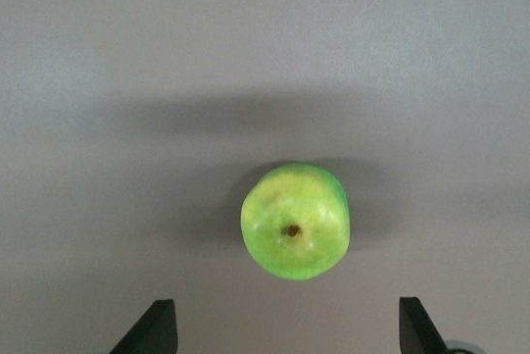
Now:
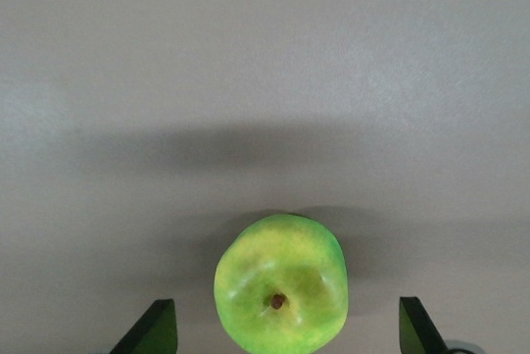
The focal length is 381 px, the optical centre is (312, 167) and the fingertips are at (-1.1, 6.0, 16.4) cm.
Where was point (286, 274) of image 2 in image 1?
[300, 209]
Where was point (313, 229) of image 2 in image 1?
[321, 175]
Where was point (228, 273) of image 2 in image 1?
[253, 208]
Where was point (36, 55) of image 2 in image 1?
[82, 25]
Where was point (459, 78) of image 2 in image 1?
[450, 47]
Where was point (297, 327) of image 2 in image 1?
[308, 250]
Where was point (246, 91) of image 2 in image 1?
[264, 58]
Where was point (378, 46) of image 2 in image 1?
[379, 18]
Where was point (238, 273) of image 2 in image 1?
[261, 208]
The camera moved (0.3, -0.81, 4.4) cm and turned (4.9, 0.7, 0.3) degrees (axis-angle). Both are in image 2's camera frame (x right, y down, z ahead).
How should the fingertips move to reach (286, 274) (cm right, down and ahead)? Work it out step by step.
In image 1: (300, 209)
Lens distortion: small
With the camera's turn undone = (300, 209) rotated by (-4.9, -0.7, -0.3) degrees = (295, 242)
Shift in y = 242 - 274 = -32 px
Pixels from centre = 242 - 167 = 75 px
Depth = (focal length × move down - pixels from centre × move ahead) / shift = (381 × (-0.81) - 75 × 4.4) / (-32) = (-308.61 - 330) / (-32) = -638.61 / (-32) = 20.0 cm
Right of the camera = (x - centre x) × depth / focal length = (286 - 312) × 20.0 / 381 = -1.4 cm
Down from the camera = (y - centre y) × depth / focal length = (274 - 167) × 20.0 / 381 = 5.6 cm
Offset = (right, down, depth) - fingertips = (-1.4, 5.6, 20.0) - (-1.1, 6.0, 16.4) = (-0.3, -0.4, 3.6) cm
Between the fingers? no
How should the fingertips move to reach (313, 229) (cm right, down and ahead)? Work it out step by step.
In image 1: (321, 175)
Lens distortion: small
With the camera's turn undone = (321, 175) rotated by (-4.9, -0.7, -0.3) degrees = (317, 208)
Shift in y = 208 - 229 = -21 px
Pixels from centre = 208 - 167 = 41 px
Depth = (focal length × move down - pixels from centre × move ahead) / shift = (381 × (-0.81) - 41 × 4.4) / (-21) = (-308.61 - 180.4) / (-21) = -489.01 / (-21) = 23.3 cm
Right of the camera = (x - centre x) × depth / focal length = (313 - 312) × 23.3 / 381 = 0.1 cm
Down from the camera = (y - centre y) × depth / focal length = (229 - 167) × 23.3 / 381 = 3.8 cm
Offset = (right, down, depth) - fingertips = (0.1, 3.8, 23.3) - (-1.1, 6.0, 16.4) = (1.2, -2.2, 6.9) cm
Between the fingers? no
